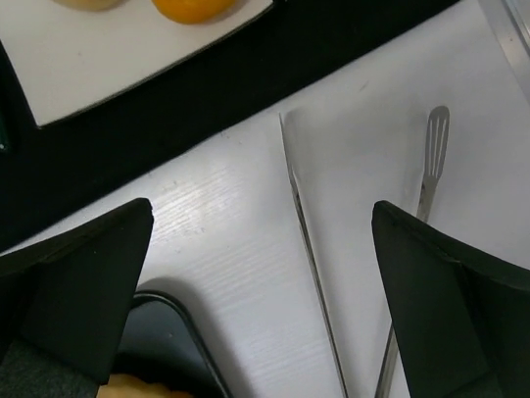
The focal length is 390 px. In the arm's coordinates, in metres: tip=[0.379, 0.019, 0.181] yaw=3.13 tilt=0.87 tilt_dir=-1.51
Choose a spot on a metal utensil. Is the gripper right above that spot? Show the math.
Metal utensil: pixel (437, 135)
Where the gripper would land: (286, 182)
Offset right in the picture ≈ 0.121 m
Offset up in the picture ≈ 0.038 m
Picture right, in the arm's axes = (cos(yaw), sin(yaw)) = (cos(3.13), sin(3.13)) = (-1.000, 0.012)
Picture up, in the arm's axes = (-sin(yaw), cos(yaw)) = (-0.012, -1.000)
Move = offset right × picture right + offset up × picture up = 0.121 × (-1.000, 0.012) + 0.038 × (-0.012, -1.000) = (-0.121, -0.037) m
Target = tip + move = (0.379, 0.019) + (-0.121, -0.037) = (0.258, -0.018) m
Distance to move = √((-0.121)² + (-0.037)²) = 0.127 m
Lined up (within 0.02 m)? 0.127 ≥ 0.02, so no
